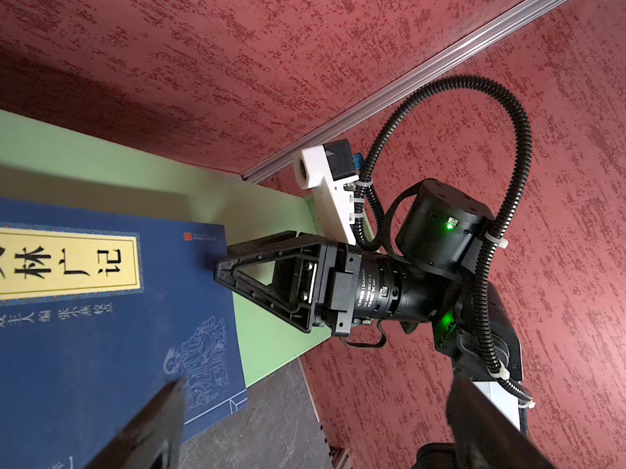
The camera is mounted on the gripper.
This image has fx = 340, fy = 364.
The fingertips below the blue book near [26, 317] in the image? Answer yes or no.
Yes.

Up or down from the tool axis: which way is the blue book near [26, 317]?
Down.

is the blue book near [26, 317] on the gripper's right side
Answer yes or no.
No.

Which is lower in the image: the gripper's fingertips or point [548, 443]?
Point [548, 443].

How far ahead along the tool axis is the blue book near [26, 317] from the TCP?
5.1 centimetres.

